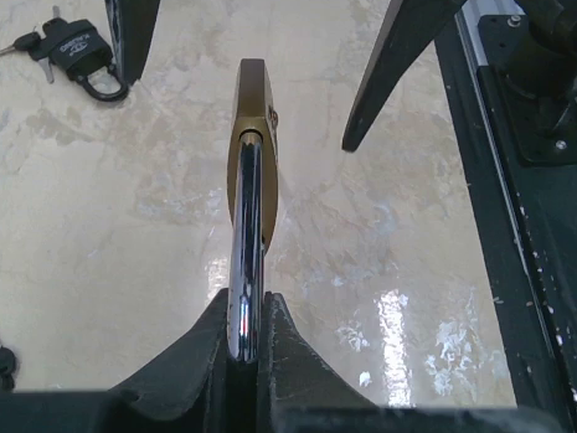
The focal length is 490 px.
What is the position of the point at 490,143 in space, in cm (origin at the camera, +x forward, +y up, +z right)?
(46.5, 7.0, 19.3)

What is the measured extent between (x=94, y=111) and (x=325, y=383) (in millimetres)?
456

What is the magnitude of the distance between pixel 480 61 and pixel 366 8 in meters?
0.144

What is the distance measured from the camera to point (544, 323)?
1.241 ft

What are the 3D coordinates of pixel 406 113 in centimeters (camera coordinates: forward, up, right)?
(48.0, 10.1, 11.6)

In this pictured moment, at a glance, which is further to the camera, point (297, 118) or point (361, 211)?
point (297, 118)

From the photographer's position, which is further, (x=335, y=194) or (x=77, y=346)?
(x=335, y=194)

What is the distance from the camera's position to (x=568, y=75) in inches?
17.47

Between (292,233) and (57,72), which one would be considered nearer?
(292,233)

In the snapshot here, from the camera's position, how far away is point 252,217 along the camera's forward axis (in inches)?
5.18

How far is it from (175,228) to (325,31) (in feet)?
0.936

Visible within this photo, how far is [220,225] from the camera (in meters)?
0.410

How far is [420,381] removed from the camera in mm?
350

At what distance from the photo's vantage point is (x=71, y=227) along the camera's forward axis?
405mm

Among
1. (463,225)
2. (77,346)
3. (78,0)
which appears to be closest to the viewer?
(77,346)

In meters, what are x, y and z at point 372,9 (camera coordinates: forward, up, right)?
(0.558, 0.238, 0.097)

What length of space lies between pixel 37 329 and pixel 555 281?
0.407 metres

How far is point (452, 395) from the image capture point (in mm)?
347

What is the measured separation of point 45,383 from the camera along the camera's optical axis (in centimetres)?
34.1

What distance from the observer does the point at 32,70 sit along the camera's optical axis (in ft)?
1.626

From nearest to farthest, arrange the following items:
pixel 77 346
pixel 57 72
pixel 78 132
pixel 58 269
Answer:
pixel 77 346 < pixel 58 269 < pixel 78 132 < pixel 57 72

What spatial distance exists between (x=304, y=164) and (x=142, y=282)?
0.579 feet

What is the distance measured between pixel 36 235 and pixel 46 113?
13.6 centimetres
